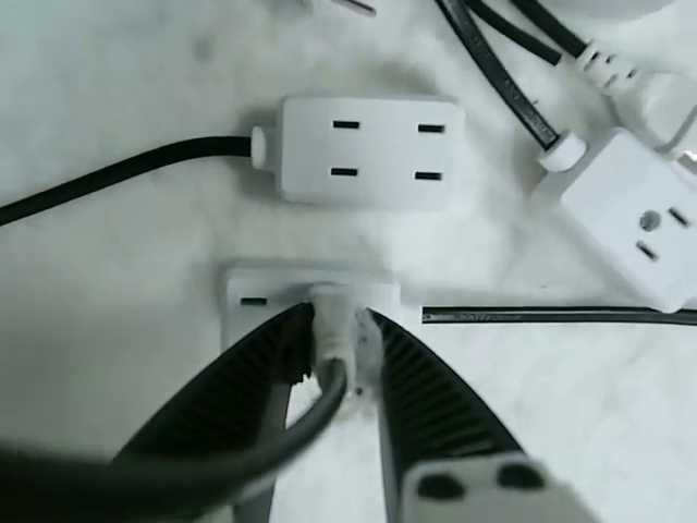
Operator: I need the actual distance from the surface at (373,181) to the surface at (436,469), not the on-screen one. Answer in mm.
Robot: 72 mm
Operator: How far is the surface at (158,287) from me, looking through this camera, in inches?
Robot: 5.8 in
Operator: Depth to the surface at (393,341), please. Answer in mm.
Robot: 120 mm
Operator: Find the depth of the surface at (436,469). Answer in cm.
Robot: 8.1 cm
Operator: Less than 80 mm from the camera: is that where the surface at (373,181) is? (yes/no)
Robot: no
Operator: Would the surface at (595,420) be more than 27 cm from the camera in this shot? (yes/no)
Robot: no
